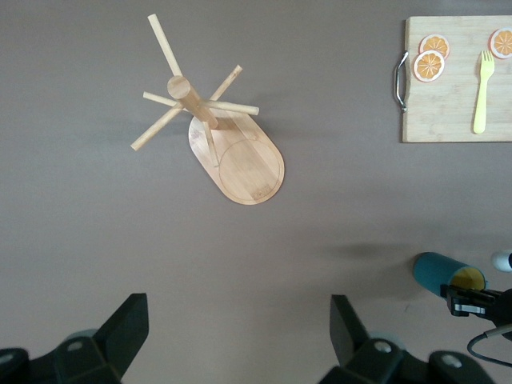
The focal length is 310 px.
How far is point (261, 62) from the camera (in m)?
0.604
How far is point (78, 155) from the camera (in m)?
0.610
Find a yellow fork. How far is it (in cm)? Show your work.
Location: (488, 62)
Endpoints: (479, 134), (488, 51)
Size in pixels = √((488 - 479)² + (134 - 51)²) = 83 px
True size ≈ 15.8 cm
Distance from the camera = focal length · true size / size in pixels = 310 · 15.8 / 83 = 59.0 cm
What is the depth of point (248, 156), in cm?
61.1
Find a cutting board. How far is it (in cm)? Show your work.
Location: (440, 115)
Endpoints: (457, 17), (457, 142)
Size in pixels = 142 - 17 = 125 px
True size ≈ 23.7 cm
Distance from the camera = focal length · true size / size in pixels = 310 · 23.7 / 125 = 58.8 cm
